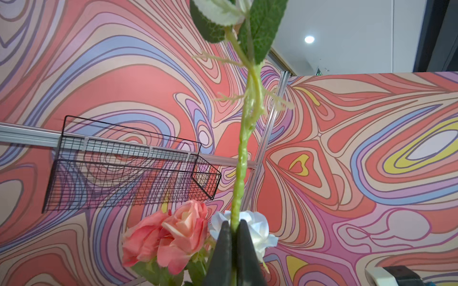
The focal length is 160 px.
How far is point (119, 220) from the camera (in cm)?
52.0
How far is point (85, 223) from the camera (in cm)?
45.9
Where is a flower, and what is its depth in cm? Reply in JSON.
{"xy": [186, 224], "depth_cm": 20.1}
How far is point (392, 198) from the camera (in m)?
0.525
